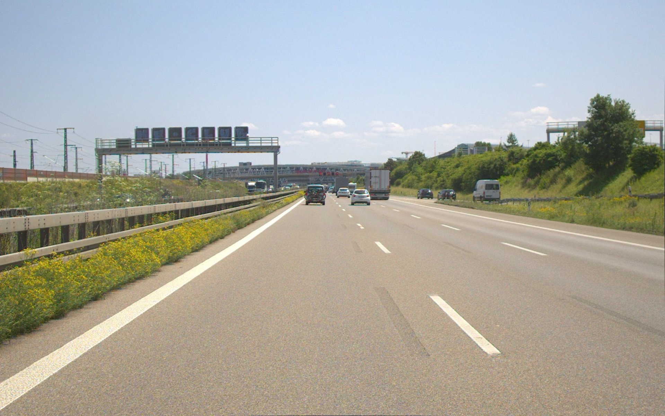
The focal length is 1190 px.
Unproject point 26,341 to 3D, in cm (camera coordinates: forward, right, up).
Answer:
(1154, -295, -133)

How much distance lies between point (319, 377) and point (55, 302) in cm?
400

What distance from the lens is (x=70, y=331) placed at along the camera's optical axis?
12.4 metres

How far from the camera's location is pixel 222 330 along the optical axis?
12.7m

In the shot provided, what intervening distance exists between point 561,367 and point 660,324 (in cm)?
392

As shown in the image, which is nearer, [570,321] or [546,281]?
[570,321]

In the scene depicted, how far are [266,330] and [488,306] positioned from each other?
3.82m

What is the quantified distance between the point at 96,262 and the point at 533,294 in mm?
6274

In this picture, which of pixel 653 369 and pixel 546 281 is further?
pixel 546 281

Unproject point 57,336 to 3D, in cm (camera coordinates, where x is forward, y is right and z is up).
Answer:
(1202, -277, -133)

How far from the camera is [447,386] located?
9127 mm

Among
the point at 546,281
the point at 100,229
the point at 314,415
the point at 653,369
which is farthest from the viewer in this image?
the point at 100,229

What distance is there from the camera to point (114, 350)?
434 inches

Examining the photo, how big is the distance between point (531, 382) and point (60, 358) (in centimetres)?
413

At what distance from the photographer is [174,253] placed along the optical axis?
22.1 m

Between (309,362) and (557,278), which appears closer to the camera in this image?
(309,362)

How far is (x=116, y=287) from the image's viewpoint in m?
16.3

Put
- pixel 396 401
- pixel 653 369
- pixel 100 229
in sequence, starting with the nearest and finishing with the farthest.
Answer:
pixel 396 401, pixel 653 369, pixel 100 229

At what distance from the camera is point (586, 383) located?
9.38 meters

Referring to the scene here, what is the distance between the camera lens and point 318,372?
32.3 ft

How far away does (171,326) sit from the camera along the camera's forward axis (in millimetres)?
13020

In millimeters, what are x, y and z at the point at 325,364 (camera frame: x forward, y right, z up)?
(10332, -46, -1393)

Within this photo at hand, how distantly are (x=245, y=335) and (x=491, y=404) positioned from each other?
440cm
